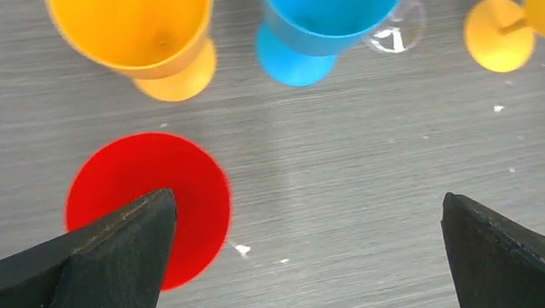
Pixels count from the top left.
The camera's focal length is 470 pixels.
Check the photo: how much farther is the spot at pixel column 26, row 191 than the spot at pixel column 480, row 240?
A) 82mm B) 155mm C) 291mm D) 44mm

C) 291mm

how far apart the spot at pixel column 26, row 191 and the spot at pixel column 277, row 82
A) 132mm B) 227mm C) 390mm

B) 227mm

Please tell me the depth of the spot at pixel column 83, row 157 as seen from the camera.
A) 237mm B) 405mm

B) 405mm

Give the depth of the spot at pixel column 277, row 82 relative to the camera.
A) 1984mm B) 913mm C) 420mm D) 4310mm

C) 420mm

